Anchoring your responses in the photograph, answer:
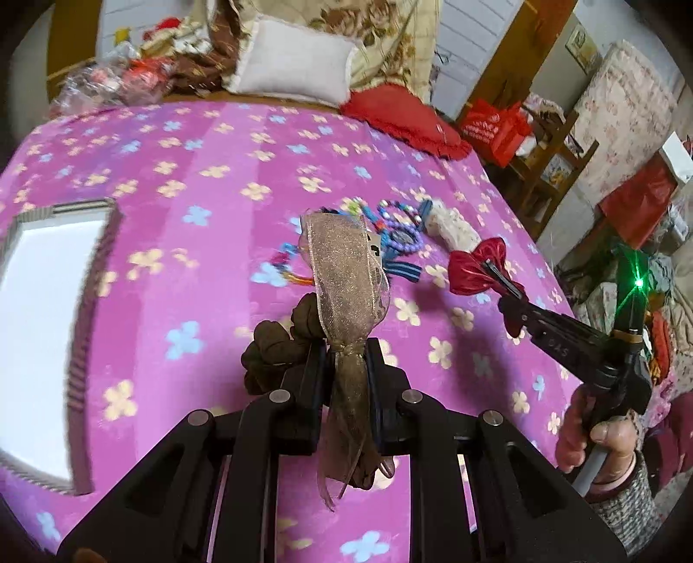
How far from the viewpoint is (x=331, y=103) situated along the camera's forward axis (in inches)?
29.01

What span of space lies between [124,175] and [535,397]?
73.0cm

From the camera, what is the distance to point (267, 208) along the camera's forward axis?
0.34 metres

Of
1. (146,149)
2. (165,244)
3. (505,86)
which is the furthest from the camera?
(505,86)

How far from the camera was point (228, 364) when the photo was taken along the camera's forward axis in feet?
0.71

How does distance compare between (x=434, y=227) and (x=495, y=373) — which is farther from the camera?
(x=434, y=227)

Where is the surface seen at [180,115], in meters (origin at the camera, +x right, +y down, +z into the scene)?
(-0.366, -0.378, 0.431)

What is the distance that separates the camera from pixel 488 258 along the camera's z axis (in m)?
0.24

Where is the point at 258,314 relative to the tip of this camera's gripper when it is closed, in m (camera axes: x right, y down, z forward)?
(-0.083, -0.004, 0.124)

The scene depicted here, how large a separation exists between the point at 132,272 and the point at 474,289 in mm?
364

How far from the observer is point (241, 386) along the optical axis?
21.1 centimetres

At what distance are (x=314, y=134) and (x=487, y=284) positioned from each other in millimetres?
470

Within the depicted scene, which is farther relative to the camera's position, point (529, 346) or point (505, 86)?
point (505, 86)

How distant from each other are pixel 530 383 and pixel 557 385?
0.09 metres

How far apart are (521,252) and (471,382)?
0.41m

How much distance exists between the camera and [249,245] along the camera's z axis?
0.977ft

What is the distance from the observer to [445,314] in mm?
335

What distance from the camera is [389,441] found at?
63 mm

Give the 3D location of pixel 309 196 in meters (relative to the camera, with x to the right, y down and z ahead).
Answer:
(-0.049, -0.130, 0.382)

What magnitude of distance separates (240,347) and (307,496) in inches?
5.87

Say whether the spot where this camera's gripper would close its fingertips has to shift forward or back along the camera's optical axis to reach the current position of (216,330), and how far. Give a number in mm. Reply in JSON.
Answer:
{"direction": "forward", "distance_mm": 100}

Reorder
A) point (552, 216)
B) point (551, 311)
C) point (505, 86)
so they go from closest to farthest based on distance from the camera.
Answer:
point (551, 311)
point (505, 86)
point (552, 216)

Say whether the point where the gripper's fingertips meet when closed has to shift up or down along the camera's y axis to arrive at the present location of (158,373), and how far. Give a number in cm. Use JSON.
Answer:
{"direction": "down", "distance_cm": 4.6}

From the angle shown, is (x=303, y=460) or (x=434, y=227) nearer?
(x=303, y=460)

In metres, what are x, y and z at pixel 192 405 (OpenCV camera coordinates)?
(-0.128, 0.104, 0.185)

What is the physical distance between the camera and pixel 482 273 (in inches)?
9.37

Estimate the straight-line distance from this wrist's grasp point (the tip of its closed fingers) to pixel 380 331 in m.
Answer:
0.16
